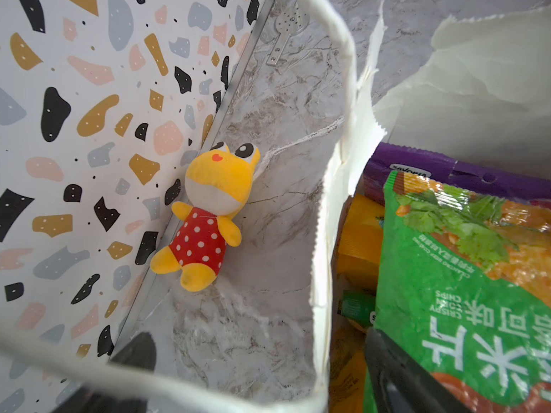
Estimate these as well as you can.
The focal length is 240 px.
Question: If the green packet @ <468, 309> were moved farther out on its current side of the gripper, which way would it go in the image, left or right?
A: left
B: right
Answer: B

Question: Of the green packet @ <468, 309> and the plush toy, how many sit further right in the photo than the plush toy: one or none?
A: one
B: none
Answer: A

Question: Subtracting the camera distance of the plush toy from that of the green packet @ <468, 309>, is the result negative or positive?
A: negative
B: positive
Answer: A

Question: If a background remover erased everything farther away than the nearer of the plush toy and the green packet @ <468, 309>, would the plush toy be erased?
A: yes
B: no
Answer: A

